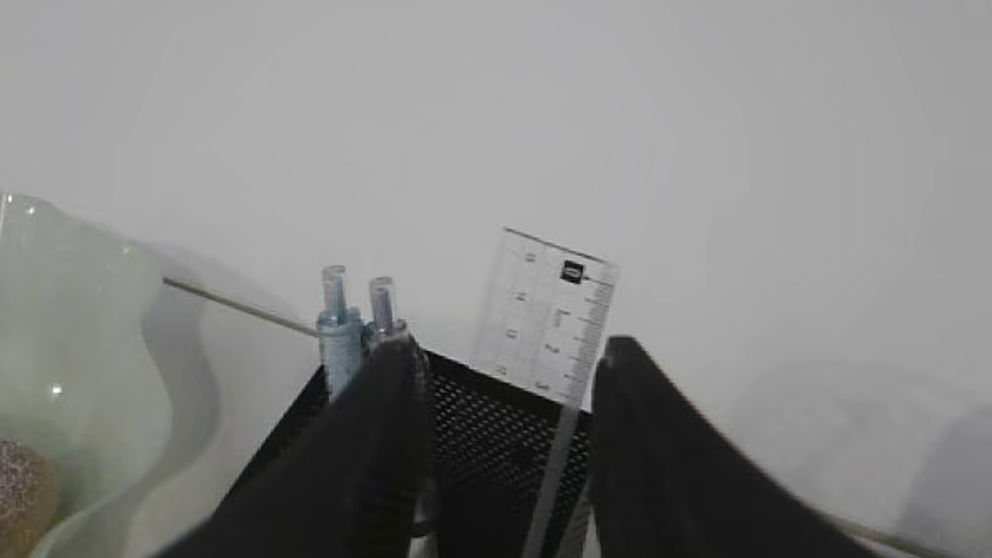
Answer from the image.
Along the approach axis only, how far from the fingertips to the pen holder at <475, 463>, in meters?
0.060

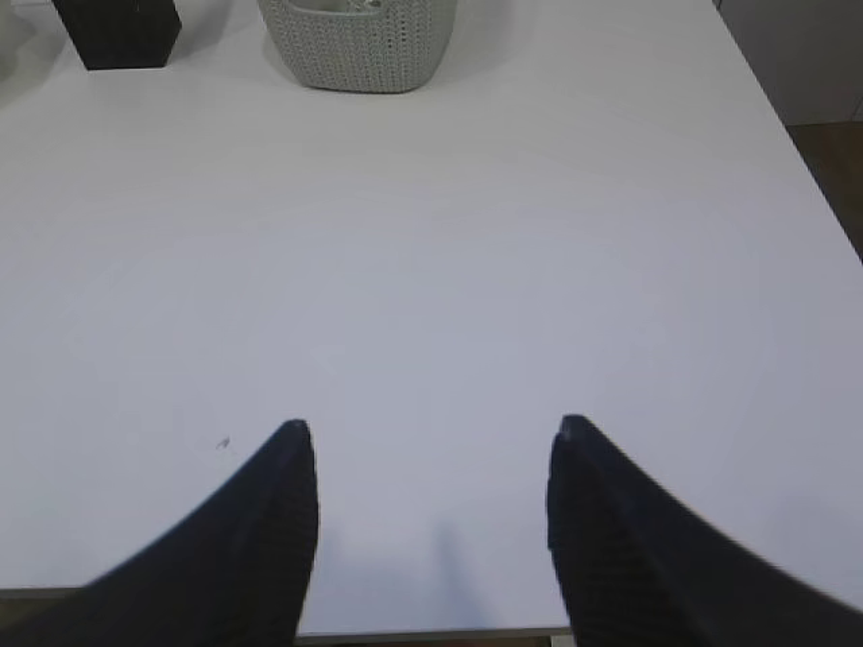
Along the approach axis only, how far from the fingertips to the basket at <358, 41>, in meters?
0.441

